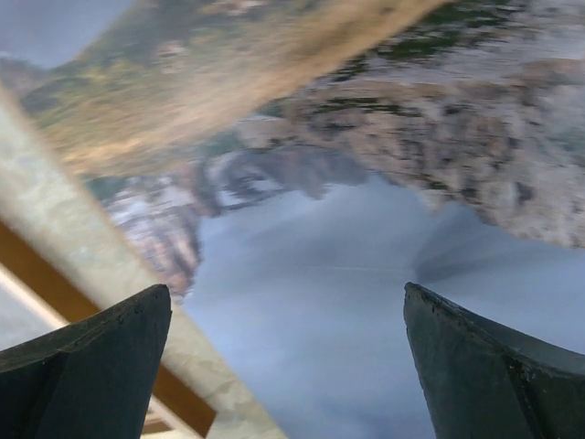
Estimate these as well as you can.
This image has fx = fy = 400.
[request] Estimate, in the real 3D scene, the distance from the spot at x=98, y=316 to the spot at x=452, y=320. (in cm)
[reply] Approximately 9.4 cm
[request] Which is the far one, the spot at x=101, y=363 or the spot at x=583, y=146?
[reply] The spot at x=583, y=146
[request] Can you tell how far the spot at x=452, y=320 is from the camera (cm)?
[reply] Approximately 10.4 cm
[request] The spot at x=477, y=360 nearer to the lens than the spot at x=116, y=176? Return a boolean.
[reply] True
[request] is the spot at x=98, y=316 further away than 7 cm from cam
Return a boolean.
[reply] True
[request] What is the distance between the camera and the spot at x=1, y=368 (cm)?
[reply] Approximately 6.8 cm
